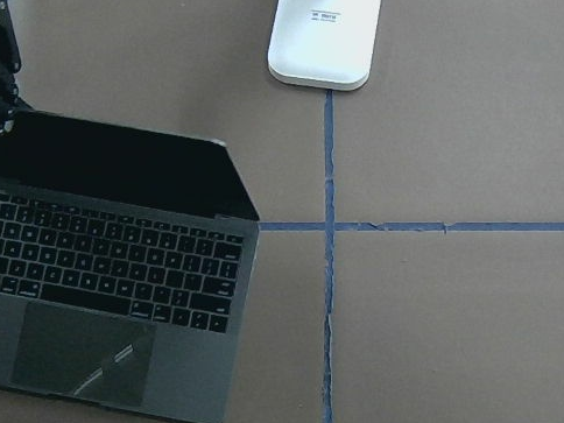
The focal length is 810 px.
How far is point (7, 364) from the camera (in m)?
0.826
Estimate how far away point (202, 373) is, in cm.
81.7
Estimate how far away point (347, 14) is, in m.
0.971
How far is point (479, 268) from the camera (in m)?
0.886
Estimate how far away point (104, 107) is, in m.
0.950
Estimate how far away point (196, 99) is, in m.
0.954
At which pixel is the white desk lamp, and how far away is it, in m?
(326, 21), 0.966 m
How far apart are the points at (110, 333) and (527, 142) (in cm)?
51.1
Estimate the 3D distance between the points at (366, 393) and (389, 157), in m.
0.282
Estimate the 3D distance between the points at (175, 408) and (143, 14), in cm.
50.0
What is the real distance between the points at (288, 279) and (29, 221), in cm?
27.3
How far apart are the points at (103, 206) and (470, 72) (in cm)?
45.8
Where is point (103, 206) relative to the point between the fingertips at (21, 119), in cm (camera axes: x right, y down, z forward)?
1.3, 4.6, 17.8
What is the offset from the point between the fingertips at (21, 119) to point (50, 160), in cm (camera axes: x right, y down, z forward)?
-4.5, -0.5, 18.9
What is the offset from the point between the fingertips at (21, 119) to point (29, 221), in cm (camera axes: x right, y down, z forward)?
-6.3, 6.1, 17.9
